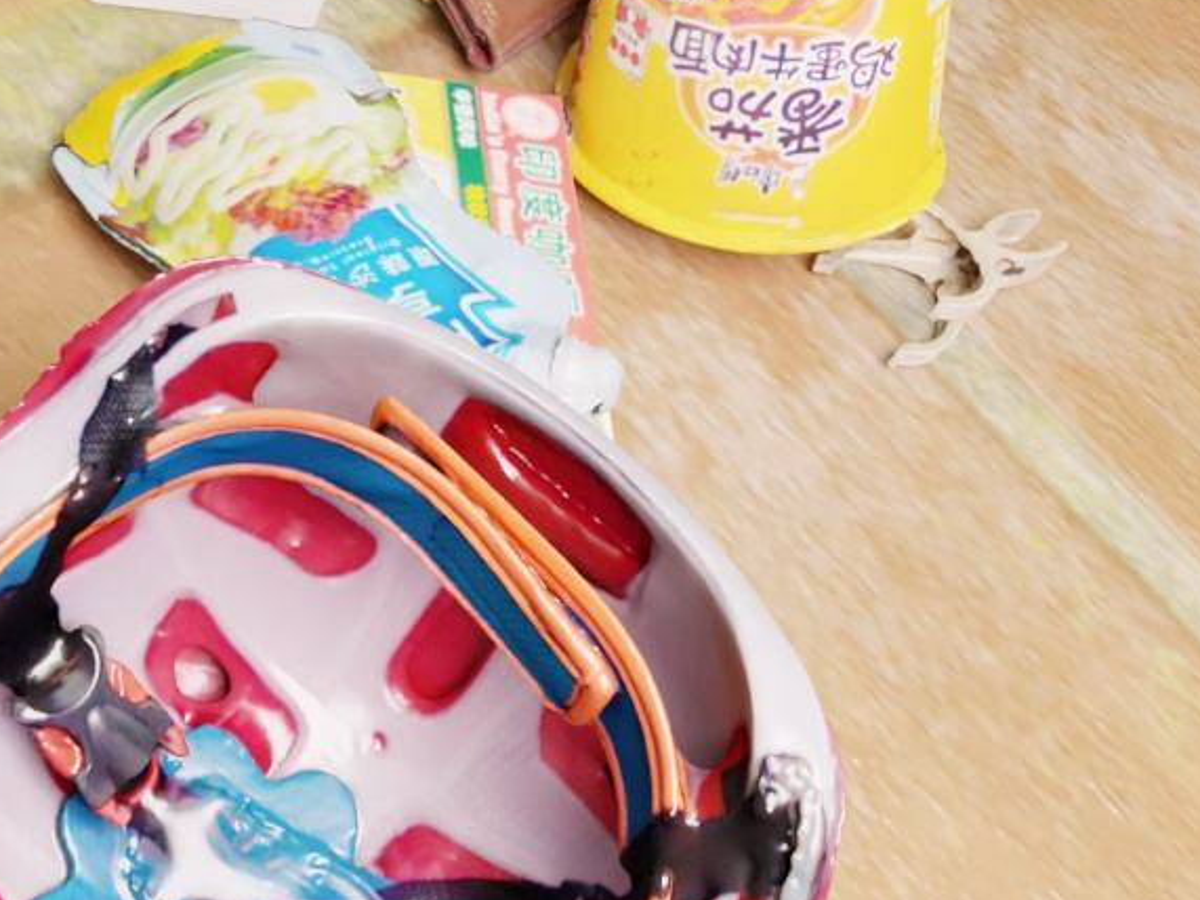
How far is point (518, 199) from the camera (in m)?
0.611
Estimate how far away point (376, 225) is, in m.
0.557
